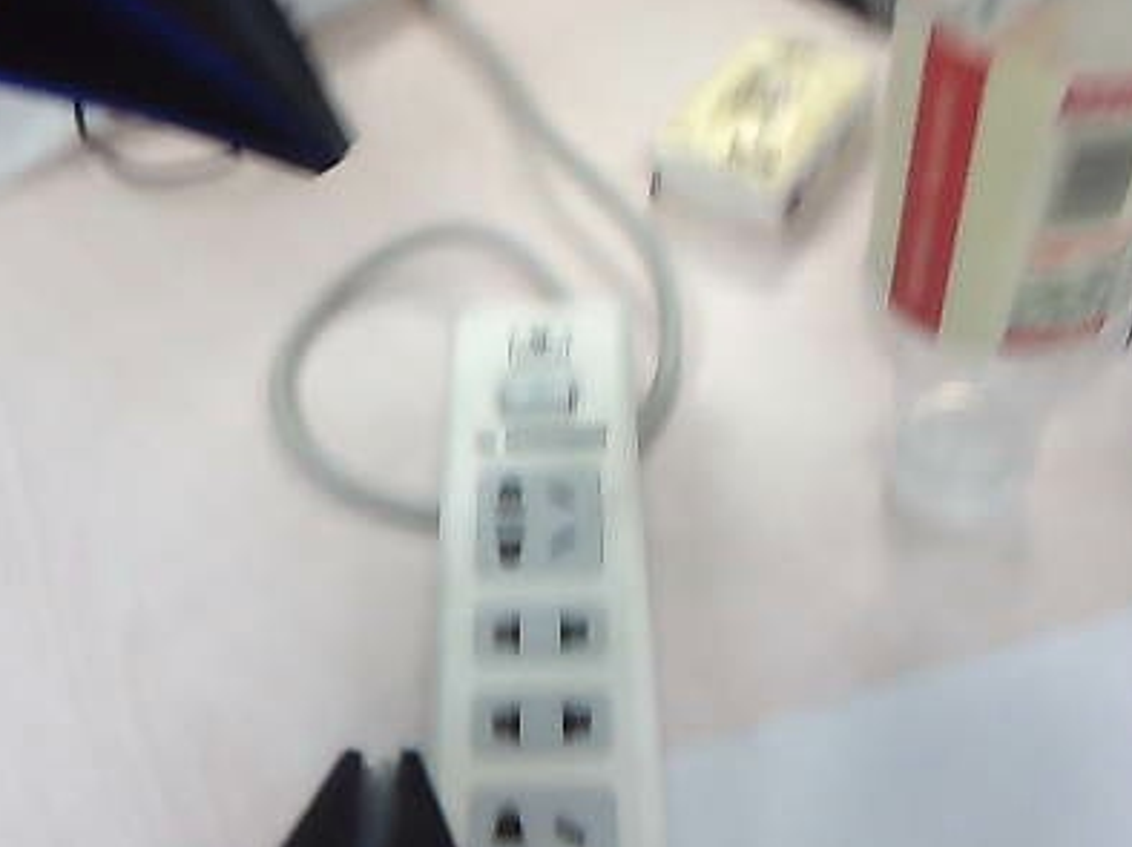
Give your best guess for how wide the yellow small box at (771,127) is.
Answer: About 6.4 centimetres.
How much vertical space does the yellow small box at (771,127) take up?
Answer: About 3.1 centimetres.
